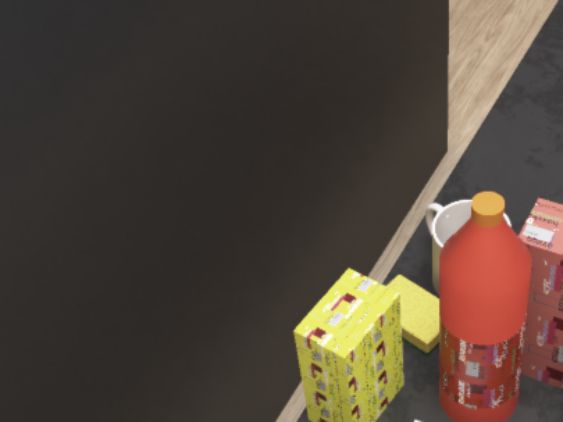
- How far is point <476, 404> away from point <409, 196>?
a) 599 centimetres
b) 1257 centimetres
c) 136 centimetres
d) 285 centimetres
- c
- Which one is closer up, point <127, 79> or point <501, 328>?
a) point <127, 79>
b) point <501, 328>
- b
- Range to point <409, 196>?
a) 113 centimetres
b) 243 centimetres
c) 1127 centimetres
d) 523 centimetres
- b
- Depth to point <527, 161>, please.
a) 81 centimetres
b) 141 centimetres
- b
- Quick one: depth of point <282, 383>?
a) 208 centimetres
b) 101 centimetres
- a
